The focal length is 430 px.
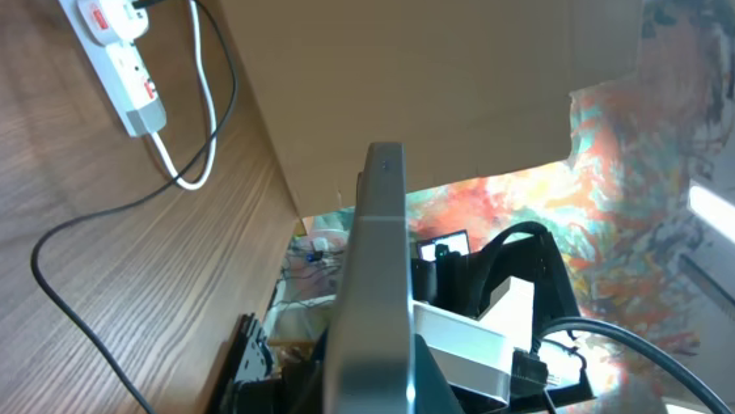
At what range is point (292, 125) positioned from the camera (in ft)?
3.014

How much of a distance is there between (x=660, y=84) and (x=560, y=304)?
249.8 cm

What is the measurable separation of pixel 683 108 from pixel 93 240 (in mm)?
2693

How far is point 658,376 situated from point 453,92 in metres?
3.231

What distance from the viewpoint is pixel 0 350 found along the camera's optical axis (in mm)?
316

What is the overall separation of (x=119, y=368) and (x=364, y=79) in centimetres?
64.6

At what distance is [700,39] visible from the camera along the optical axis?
2033 mm

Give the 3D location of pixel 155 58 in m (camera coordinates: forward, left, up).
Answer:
(0.566, 0.279, 0.196)

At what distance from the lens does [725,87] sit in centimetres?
210.8

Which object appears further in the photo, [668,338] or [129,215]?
[668,338]

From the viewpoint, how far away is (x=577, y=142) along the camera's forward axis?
2.321 metres

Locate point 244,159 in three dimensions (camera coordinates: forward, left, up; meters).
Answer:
(0.784, 0.224, 0.088)

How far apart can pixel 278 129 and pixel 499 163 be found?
1.596 ft

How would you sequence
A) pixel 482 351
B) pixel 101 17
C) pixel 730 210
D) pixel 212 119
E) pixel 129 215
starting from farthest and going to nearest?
1. pixel 730 210
2. pixel 212 119
3. pixel 129 215
4. pixel 101 17
5. pixel 482 351

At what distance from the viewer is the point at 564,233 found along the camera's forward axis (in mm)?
2577

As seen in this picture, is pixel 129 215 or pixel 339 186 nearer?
pixel 129 215

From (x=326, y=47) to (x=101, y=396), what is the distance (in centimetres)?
67.0

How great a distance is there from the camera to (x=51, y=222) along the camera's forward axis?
1.222 ft

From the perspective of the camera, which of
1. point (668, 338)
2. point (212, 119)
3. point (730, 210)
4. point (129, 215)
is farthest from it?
point (668, 338)

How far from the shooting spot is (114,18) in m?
0.418

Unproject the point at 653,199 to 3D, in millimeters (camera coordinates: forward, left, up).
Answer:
(2421, -1690, 43)

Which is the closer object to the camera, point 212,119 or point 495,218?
point 212,119

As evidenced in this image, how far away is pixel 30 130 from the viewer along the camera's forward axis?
0.369m
